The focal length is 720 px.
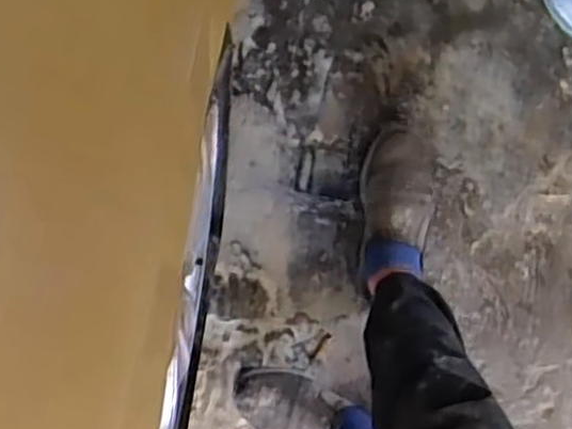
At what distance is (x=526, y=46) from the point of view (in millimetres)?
1007

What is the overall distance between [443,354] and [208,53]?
0.502 meters

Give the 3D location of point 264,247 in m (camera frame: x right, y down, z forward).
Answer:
(-0.028, 0.046, 1.077)

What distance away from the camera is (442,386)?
0.736 metres

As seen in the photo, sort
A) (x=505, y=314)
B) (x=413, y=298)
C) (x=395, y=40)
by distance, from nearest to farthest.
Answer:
1. (x=413, y=298)
2. (x=395, y=40)
3. (x=505, y=314)

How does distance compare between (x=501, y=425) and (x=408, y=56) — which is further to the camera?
(x=408, y=56)

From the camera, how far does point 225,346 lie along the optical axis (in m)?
1.114

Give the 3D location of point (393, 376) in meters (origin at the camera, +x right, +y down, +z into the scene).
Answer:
(0.118, 0.172, 0.783)

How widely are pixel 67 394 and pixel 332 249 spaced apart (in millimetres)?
798

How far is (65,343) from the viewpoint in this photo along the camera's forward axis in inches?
11.47

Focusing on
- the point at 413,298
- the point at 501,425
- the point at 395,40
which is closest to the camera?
the point at 501,425

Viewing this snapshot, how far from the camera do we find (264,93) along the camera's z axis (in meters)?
1.023

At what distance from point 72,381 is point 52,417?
1.5 cm

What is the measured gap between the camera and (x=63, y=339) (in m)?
0.290

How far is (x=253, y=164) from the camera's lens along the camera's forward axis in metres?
1.046

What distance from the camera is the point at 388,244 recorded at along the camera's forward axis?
998mm

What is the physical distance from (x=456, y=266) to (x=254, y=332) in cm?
31.8

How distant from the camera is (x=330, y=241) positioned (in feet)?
3.525

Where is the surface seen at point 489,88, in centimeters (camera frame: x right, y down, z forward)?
(29.9, -18.5, 102.1)

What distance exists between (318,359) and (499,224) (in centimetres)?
34.2

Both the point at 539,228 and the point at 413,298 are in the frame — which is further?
the point at 539,228

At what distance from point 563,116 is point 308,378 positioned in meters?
0.541

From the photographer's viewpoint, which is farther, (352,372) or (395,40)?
(352,372)
